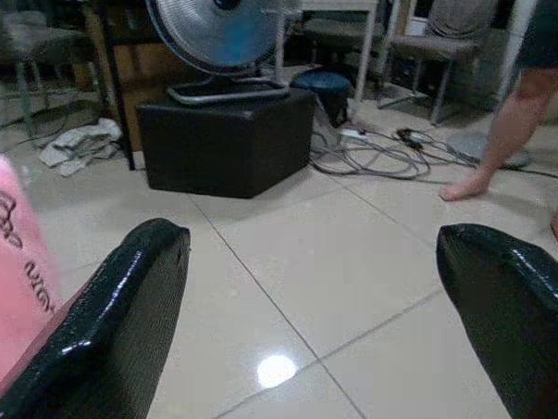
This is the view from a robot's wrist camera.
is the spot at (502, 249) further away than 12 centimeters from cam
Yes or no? No
